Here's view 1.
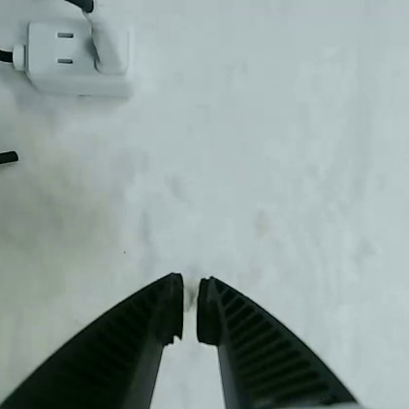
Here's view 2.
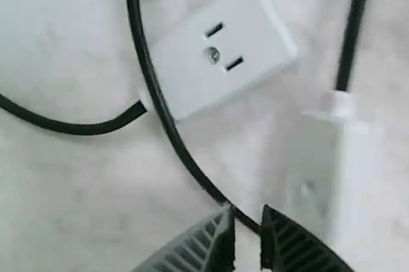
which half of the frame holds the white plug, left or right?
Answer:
right
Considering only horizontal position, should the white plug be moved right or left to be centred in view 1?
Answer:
right
